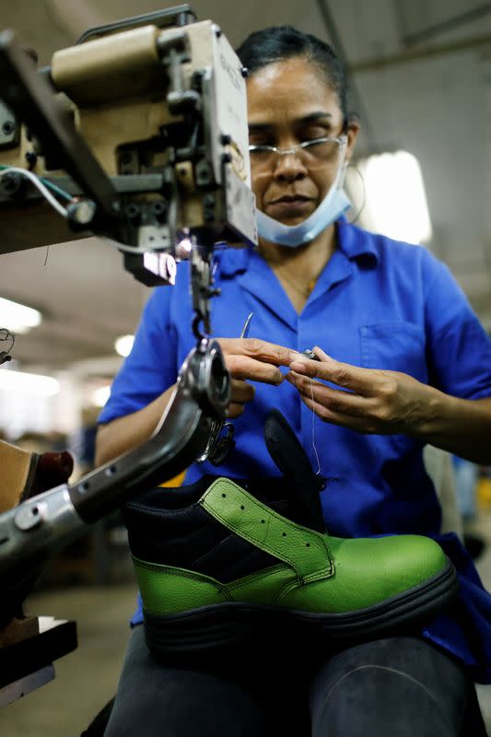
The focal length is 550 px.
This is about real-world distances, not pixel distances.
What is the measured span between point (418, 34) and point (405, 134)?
0.96 metres

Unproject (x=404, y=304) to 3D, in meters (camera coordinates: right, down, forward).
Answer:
(0.29, -0.12, 1.00)

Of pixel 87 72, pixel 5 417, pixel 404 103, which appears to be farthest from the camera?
pixel 5 417

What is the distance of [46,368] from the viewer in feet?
31.4

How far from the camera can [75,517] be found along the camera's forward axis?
0.54m

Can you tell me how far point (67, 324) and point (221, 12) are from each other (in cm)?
546

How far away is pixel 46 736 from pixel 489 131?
4182 mm

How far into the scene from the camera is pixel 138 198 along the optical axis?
2.07ft

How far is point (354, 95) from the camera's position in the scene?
322 cm

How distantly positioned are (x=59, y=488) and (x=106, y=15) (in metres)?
1.81

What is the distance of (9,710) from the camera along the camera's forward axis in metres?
2.11

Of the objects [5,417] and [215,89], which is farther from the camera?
[5,417]

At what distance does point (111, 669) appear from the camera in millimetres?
2611

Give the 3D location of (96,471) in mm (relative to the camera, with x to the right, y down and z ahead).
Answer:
(-152, 105, 562)

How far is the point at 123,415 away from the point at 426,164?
391cm

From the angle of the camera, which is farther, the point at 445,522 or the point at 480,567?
the point at 480,567

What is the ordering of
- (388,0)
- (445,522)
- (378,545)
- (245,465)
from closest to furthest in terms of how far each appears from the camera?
1. (378,545)
2. (245,465)
3. (445,522)
4. (388,0)

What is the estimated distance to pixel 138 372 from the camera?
1091 millimetres

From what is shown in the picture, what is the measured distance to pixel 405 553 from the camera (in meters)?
0.73

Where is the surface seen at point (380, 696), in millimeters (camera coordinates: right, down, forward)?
(150, 365, 613)

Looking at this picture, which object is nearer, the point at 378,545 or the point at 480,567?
the point at 378,545

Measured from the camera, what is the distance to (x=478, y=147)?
3984mm

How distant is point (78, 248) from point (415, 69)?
276 cm
